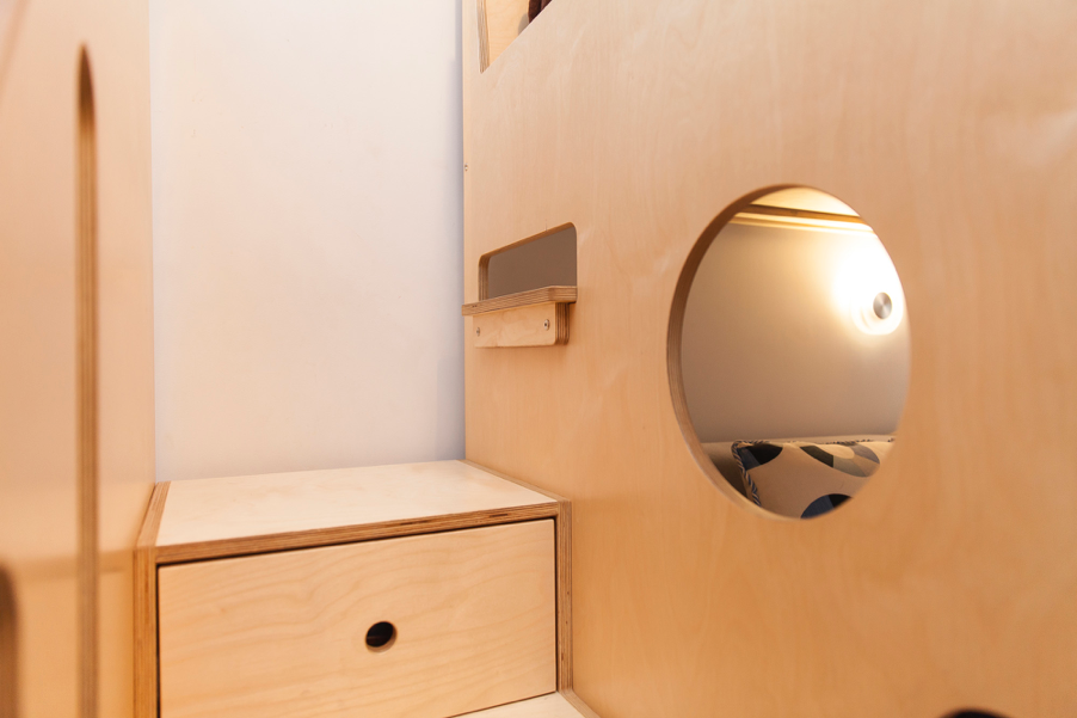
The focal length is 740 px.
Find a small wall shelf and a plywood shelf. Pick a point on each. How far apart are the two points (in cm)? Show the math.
Small wall shelf: pixel (522, 318), depth ≈ 110.9 cm
Plywood shelf: pixel (522, 300), depth ≈ 107.6 cm
Difference in the image plane ≈ 2.4 cm
Depth difference = 110.9 - 107.6 = 3.3 cm
Straight-line distance = sqrt(difference in the image plane^2 + depth difference^2) = sqrt(2.4^2 + 3.3^2) = 4.1 cm
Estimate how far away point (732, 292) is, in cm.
133.6
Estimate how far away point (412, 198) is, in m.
1.45
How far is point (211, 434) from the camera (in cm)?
129.0
